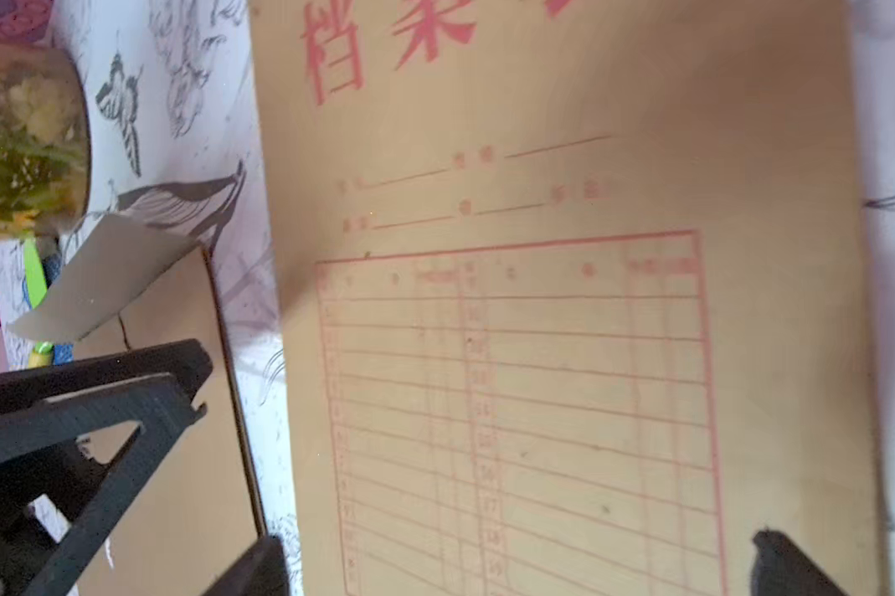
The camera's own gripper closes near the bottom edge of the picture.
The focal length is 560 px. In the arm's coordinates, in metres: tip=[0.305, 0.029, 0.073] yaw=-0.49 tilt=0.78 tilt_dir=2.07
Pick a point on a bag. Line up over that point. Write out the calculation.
Bag: pixel (554, 321)
Spot straight below the gripper: (685, 444)
Gap right in the image ≈ -0.041 m
Gap up in the image ≈ 0.026 m
Image right, in the arm's axes = (cos(yaw), sin(yaw)) = (cos(-0.49), sin(-0.49)) = (0.882, -0.471)
Image up, in the arm's axes = (-sin(yaw), cos(yaw)) = (0.471, 0.882)
Move = gap right × image right + gap up × image up = -0.041 × (0.882, -0.471) + 0.026 × (0.471, 0.882) = (-0.024, 0.042) m
Goal = tip + move = (0.305, 0.029) + (-0.024, 0.042) = (0.281, 0.071) m
Distance to move = √((-0.024)² + 0.042²) = 0.048 m
Lined up before the move (within 0.02 m)? 0.048 ≥ 0.02, so no
